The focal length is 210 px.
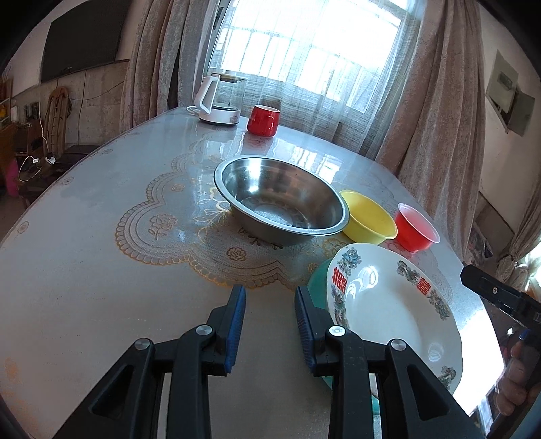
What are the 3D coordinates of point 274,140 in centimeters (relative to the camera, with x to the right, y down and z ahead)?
(1.6, -28.2, 56.8)

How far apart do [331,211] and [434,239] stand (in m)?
0.25

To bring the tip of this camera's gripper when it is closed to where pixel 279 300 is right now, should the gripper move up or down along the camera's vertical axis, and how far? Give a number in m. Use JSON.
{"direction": "down", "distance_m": 0.027}

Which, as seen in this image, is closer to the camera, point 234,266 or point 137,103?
point 234,266

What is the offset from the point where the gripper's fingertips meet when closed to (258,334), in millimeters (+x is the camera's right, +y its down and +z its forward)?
(-9, 48, 30)

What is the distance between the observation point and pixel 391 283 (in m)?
0.21

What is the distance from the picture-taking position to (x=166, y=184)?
0.904 feet

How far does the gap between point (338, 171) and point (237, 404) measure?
21.81 inches

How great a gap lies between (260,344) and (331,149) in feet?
2.35

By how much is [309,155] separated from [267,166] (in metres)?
0.31

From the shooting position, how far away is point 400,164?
922 millimetres

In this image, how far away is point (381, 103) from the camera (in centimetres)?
85.6

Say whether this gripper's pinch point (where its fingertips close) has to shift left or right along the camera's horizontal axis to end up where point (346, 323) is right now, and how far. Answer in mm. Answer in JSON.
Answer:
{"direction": "right", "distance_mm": 58}

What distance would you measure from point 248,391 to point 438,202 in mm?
1192

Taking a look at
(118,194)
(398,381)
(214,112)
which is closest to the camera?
(398,381)

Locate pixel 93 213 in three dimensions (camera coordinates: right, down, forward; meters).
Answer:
(-0.225, -0.029, 0.194)

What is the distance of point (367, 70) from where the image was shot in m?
0.75

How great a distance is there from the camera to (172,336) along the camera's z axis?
13.7cm

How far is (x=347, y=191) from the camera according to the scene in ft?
1.09

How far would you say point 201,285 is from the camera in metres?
0.18

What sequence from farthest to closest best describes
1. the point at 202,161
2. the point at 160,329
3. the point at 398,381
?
the point at 202,161 → the point at 160,329 → the point at 398,381

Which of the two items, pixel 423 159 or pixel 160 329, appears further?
pixel 423 159

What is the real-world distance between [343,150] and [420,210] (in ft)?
1.26

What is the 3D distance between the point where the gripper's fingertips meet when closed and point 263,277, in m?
0.08

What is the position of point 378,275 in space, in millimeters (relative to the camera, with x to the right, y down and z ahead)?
(128, 46, 214)

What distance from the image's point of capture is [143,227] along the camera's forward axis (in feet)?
0.68

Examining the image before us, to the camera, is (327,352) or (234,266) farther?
(234,266)
